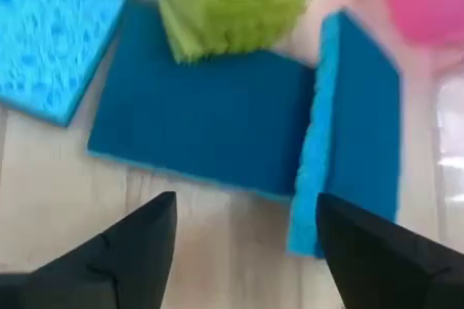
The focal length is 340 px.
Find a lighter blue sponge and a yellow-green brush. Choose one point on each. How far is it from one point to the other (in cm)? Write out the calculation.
Lighter blue sponge: pixel (0, 25), depth: about 12.2 cm
Yellow-green brush: pixel (236, 0), depth: about 12.6 cm
Gap in the image plane: about 8.8 cm
Depth gap = 12.6 - 12.2 = 0.4 cm
Distance = sqrt(gap in the image plane^2 + depth gap^2) = sqrt(8.8^2 + 0.4^2) = 8.8 cm
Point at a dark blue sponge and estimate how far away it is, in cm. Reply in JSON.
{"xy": [206, 117], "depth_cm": 14.5}
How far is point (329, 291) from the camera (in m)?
0.164
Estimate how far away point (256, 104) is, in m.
0.153
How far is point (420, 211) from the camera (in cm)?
18.8
